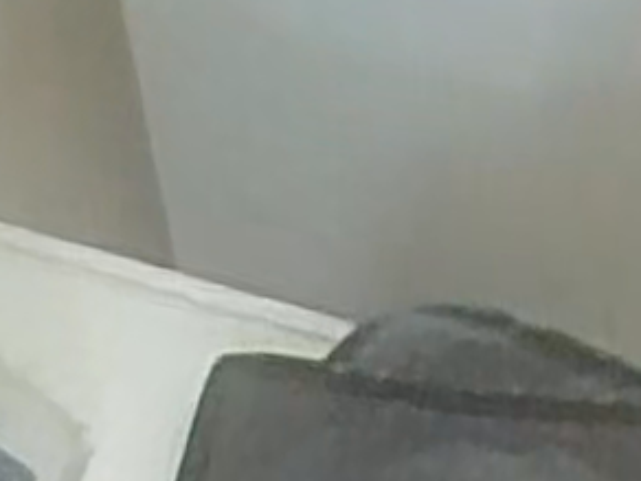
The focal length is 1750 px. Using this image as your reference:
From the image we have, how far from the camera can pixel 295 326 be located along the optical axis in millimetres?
711

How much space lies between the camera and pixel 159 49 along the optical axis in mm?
1236

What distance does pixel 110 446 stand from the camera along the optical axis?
683mm

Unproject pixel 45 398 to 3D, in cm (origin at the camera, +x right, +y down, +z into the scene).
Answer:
(-11.1, 6.3, 69.7)

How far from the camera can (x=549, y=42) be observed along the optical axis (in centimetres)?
110.6

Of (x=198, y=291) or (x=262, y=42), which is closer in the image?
(x=198, y=291)

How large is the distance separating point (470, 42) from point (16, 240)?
1.505 feet

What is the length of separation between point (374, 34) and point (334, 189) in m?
0.153

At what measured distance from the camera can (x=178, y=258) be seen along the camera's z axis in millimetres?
1337

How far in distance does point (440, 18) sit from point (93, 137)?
0.937 feet

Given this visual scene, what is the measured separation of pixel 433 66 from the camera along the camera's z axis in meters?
1.175

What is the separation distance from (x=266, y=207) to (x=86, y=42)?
0.598ft

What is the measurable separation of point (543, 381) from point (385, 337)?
0.215 feet

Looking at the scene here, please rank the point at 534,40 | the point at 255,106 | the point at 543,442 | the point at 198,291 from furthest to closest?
the point at 255,106 > the point at 534,40 > the point at 198,291 > the point at 543,442

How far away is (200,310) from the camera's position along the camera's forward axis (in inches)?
28.62

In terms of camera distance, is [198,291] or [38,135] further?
[38,135]

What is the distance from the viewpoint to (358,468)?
66.2cm

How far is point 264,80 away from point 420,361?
0.580m

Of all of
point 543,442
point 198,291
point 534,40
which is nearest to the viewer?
point 543,442

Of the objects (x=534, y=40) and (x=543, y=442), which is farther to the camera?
(x=534, y=40)

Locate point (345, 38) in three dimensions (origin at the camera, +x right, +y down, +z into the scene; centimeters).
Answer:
(1.6, -13.4, 118.3)

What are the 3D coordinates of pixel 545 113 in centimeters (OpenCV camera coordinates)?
(14.6, -8.2, 116.2)

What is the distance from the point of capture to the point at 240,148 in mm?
1277
